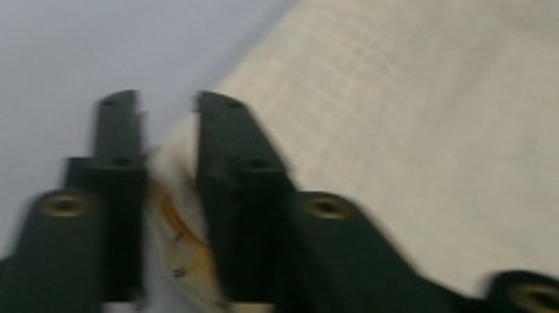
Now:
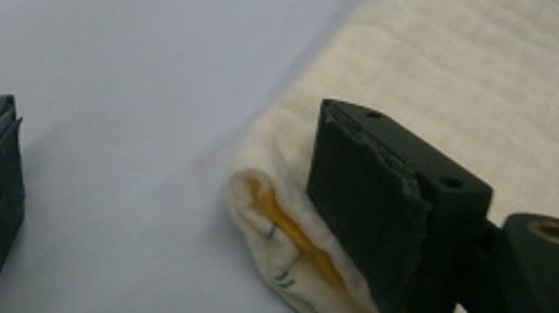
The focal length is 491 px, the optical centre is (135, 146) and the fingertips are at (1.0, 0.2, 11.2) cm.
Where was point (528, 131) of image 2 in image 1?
[379, 158]
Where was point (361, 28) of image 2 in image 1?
[259, 59]
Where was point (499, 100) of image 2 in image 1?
[366, 122]
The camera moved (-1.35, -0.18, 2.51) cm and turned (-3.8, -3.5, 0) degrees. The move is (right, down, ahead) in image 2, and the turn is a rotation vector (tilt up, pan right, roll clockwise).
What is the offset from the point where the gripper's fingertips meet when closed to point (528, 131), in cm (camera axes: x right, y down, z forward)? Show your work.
Match in image 1: (379, 158)
Lens distortion: small
Corrected for the turn = (379, 158) rotated by (3.8, 3.5, 0) degrees = (418, 125)
Disparity in x = 418 - 528 = -110 px
Pixels from centre = 418 - 135 = 283 px
Depth = (focal length × move right - pixels from centre × move ahead) / disparity = (491 × (-1.35) - 283 × 2.51) / (-110) = (-662.85 - 710.33) / (-110) = -1373.18 / (-110) = 12.5 cm
Right of the camera = (x - centre x) × depth / focal length = (528 - 135) × 12.5 / 491 = 10.0 cm
Down from the camera = (y - centre y) × depth / focal length = (131 - 146) × 12.5 / 491 = -0.4 cm
From the fingertips = (right, down, depth) - fingertips = (10.0, -0.4, 12.5) - (1.0, 0.2, 11.2) = (9.0, -0.6, 1.3) cm
Between the fingers? no
